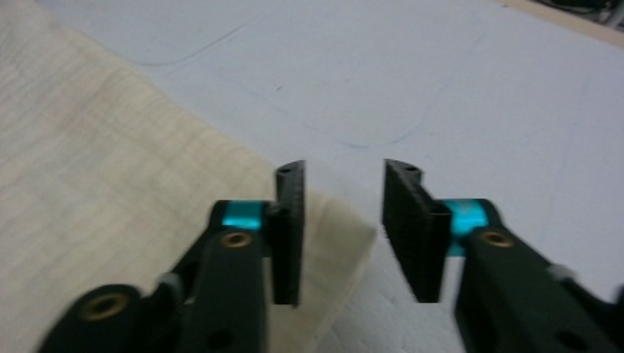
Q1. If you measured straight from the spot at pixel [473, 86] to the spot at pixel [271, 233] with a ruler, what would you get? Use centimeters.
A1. 17.5 cm

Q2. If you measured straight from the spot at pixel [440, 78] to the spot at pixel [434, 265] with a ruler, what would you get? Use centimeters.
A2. 15.4 cm

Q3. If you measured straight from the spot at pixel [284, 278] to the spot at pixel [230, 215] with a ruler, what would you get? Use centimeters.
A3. 1.9 cm

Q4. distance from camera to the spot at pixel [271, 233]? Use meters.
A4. 0.073 m

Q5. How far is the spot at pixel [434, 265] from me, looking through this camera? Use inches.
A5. 2.9 in

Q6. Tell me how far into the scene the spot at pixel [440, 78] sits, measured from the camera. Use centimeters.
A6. 19.6 cm

